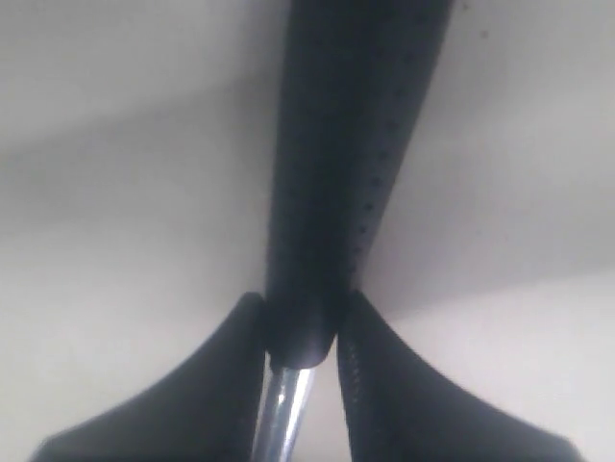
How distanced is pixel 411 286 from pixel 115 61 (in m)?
0.088

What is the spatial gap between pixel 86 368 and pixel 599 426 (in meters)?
0.170

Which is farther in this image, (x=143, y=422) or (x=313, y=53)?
(x=313, y=53)

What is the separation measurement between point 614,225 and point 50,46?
0.407 ft

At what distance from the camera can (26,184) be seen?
0.109 metres

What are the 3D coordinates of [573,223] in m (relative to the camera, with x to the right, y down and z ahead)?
(0.061, 0.003, 0.109)

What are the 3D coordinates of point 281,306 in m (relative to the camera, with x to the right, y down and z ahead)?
(-0.006, 0.022, 0.110)

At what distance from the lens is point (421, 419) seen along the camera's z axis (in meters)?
0.063

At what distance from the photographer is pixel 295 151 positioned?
9.5 centimetres

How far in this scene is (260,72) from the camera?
0.292 ft

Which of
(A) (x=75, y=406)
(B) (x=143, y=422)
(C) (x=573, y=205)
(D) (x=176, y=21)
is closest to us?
(B) (x=143, y=422)

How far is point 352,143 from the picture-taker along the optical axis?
0.299 ft

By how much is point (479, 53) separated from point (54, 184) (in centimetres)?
9.4

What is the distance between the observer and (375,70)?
8.4 centimetres

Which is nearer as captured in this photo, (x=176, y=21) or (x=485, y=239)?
(x=176, y=21)

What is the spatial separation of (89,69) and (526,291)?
0.114 metres

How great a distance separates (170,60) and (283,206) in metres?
0.037

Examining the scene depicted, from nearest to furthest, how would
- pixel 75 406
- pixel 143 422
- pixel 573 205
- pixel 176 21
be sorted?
pixel 143 422 < pixel 176 21 < pixel 573 205 < pixel 75 406

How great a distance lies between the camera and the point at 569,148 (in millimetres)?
97

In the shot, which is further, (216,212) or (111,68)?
(216,212)

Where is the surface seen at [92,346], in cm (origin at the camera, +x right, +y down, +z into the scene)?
(-6.6, 4.2, 14.8)

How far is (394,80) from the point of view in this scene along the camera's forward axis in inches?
3.37

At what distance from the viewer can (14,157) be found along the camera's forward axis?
0.104 m
